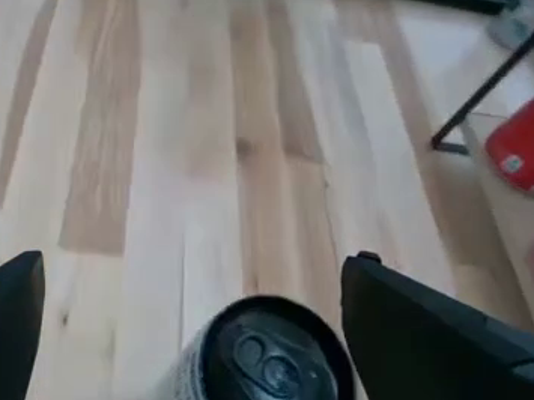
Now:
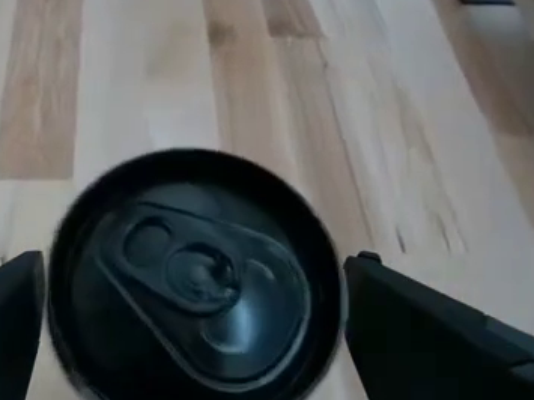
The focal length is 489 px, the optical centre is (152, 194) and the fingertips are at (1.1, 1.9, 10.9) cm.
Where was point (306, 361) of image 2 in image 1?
out of view
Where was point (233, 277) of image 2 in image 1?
[298, 379]
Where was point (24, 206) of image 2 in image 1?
[85, 277]
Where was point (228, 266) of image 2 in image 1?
[295, 373]
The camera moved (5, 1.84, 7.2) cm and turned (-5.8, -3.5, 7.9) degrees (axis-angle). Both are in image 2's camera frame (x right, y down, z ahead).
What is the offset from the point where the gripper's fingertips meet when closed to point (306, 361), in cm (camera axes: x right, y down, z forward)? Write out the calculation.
Same point in image 1: out of view, so can't triangulate
Depth ~ 9.8 cm
Right of the camera = (x - centre x) * depth / focal length = (306 - 152) * 9.8 / 489 = 3.1 cm
Down from the camera = (y - centre y) * depth / focal length = (361 - 194) * 9.8 / 489 = 3.3 cm
From the fingertips = (right, down, depth) - fingertips = (3.1, 3.3, 9.8) - (1.1, 1.9, 10.9) = (2.0, 1.4, -1.1) cm
Between the fingers? maybe
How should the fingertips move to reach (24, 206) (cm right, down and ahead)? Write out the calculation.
Same point in image 1: (85, 277)
Lens distortion: small
Without the rotation = (85, 277) rotated by (5.8, 3.5, -7.9) degrees = (124, 233)
Parallax in x = 124 - 24 = 100 px
Pixels from centre = 124 - 152 = -28 px
Depth = (focal length * move right - pixels from centre * move ahead) / parallax = (489 * 5 - (-28) * 7.2) / 100 = (2445 - (-201.6)) / 100 = 2646.6 / 100 = 26.5 cm
Right of the camera = (x - centre x) * depth / focal length = (24 - 152) * 26.5 / 489 = -6.9 cm
Down from the camera = (y - centre y) * depth / focal length = (206 - 194) * 26.5 / 489 = 0.7 cm
From the fingertips = (right, down, depth) - fingertips = (-6.9, 0.7, 26.5) - (1.1, 1.9, 10.9) = (-8.0, -1.2, 15.6) cm
Between the fingers? no
